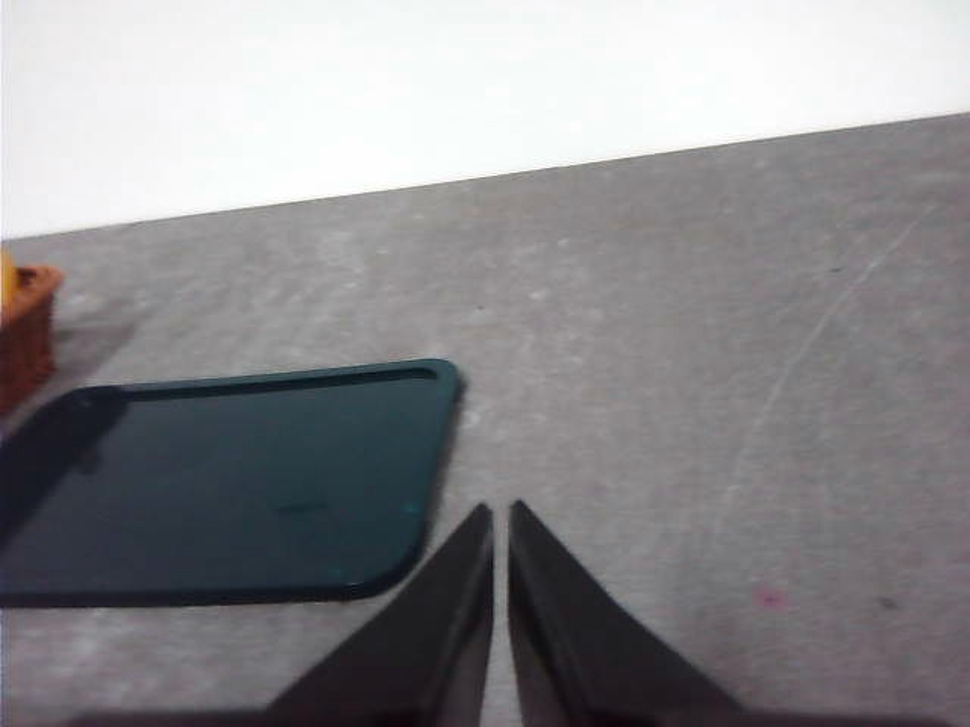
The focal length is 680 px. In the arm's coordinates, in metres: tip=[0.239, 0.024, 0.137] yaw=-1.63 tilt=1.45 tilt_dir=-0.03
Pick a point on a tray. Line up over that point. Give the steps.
Tray: at (226, 500)
Where the gripper would land: below the picture
Offset right in the picture ≈ -0.157 m
Offset up in the picture ≈ 0.164 m
Picture right, in the arm's axes = (cos(yaw), sin(yaw)) = (cos(-1.63), sin(-1.63)) = (-0.059, -0.998)
Picture up, in the arm's axes = (-sin(yaw), cos(yaw)) = (0.998, -0.059)
Move = offset right × picture right + offset up × picture up = -0.157 × (-0.059, -0.998) + 0.164 × (0.998, -0.059) = (0.173, 0.147) m
Goal = tip + move = (0.239, 0.024) + (0.173, 0.147) = (0.412, 0.171) m
Distance to move = √(0.173² + 0.147²) = 0.227 m
Lined up to begin with (within 0.02 m)? 0.227 ≥ 0.02, so no
